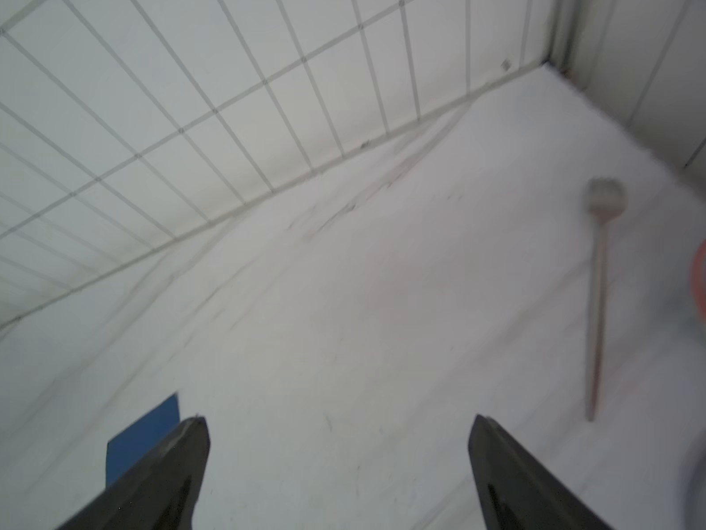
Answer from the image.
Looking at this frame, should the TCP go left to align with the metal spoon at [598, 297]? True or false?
False
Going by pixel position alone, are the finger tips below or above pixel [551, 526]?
Above
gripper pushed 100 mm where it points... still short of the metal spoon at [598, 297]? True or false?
True
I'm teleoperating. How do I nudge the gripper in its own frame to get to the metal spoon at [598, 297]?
230 mm right; 57 mm down; 166 mm forward
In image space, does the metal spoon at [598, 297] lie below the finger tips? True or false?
False
